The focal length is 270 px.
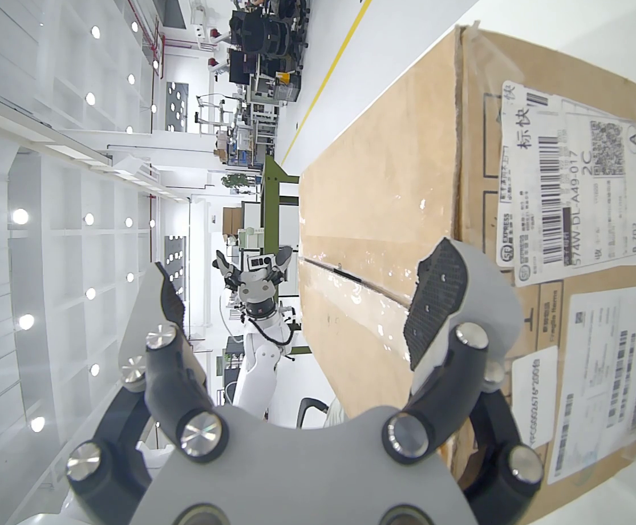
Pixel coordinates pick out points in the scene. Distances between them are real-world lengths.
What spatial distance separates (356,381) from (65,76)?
5.843 metres

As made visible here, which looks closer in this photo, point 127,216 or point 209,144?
point 209,144

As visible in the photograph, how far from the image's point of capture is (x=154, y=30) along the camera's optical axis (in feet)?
16.803

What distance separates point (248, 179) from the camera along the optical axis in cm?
530.0

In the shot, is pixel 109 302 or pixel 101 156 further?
pixel 109 302

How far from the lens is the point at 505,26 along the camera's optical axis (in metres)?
0.225

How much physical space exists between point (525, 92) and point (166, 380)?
0.161m

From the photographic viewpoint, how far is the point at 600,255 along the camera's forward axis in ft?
0.389

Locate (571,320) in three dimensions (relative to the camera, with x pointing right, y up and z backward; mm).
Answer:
(118, -28, -118)

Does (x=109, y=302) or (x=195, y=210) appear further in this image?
(x=195, y=210)

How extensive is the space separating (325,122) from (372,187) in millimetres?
2685

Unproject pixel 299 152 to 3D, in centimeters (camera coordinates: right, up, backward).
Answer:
(-24.9, 140.9, -338.5)

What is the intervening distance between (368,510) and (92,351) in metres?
6.458

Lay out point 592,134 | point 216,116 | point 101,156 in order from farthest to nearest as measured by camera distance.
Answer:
1. point 216,116
2. point 101,156
3. point 592,134

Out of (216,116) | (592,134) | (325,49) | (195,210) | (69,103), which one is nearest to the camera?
(592,134)

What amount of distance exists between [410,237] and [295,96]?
4.015 metres

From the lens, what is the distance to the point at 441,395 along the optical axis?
0.208ft

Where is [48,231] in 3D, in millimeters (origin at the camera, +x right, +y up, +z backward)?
(-4032, 450, -3803)

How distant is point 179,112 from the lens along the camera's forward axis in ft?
18.133

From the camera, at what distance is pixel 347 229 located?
20.8cm

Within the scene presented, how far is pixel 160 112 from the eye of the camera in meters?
5.543

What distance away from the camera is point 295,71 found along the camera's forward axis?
10.857ft

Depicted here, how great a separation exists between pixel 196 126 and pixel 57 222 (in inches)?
120.29
